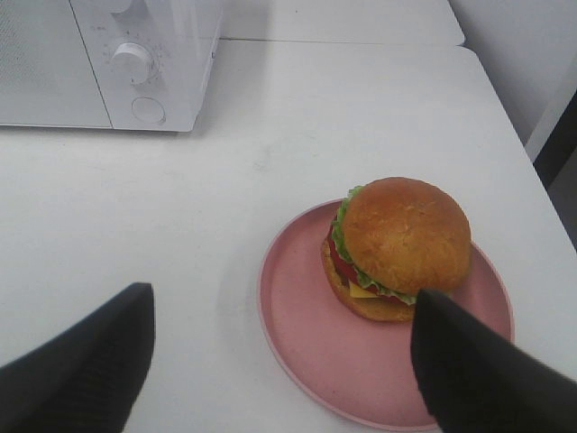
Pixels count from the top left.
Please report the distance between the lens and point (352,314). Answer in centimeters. 36.8
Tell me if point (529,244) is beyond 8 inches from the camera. Yes.
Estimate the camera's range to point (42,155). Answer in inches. 20.0
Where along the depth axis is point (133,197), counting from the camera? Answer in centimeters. 46.6
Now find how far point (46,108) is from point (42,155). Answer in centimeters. 5.2
